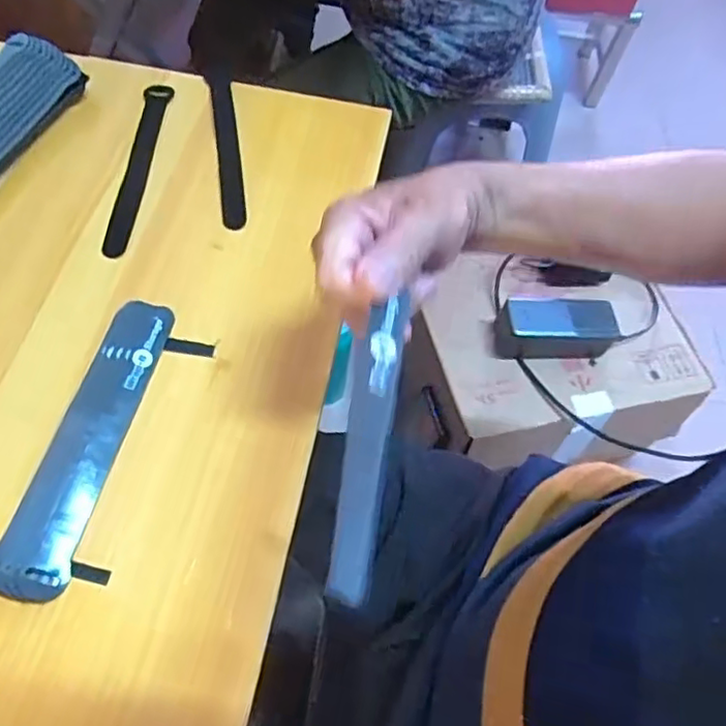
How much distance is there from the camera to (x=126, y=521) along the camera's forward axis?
1.285 ft

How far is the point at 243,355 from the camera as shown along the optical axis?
44.9 cm

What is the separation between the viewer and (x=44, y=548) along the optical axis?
37.2 centimetres

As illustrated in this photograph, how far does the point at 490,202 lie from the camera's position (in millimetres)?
383

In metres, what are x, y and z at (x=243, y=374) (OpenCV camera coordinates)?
(-0.083, 0.008, 0.444)

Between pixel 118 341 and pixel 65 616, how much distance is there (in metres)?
0.175

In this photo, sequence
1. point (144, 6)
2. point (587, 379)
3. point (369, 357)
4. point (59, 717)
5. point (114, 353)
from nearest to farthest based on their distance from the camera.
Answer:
point (369, 357) → point (59, 717) → point (114, 353) → point (587, 379) → point (144, 6)

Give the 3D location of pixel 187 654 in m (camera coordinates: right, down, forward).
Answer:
(-0.098, 0.162, 0.366)

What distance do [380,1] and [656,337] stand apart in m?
0.527

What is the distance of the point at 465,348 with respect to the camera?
0.794 m

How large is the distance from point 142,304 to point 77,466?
0.122 m

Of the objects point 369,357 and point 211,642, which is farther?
point 211,642

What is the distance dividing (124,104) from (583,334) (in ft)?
1.797

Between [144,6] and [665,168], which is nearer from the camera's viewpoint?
[665,168]

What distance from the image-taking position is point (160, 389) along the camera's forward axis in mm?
430

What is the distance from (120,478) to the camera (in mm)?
401

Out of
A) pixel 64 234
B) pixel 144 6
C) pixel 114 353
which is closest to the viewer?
pixel 114 353

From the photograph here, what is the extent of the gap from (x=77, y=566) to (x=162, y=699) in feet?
0.289

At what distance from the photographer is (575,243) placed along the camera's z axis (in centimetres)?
40.5

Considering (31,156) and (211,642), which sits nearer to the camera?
(211,642)

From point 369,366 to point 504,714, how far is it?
7.04 inches

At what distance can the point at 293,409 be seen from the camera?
0.440 m

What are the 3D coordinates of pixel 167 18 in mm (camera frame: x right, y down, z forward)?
(-455, -802, 1439)
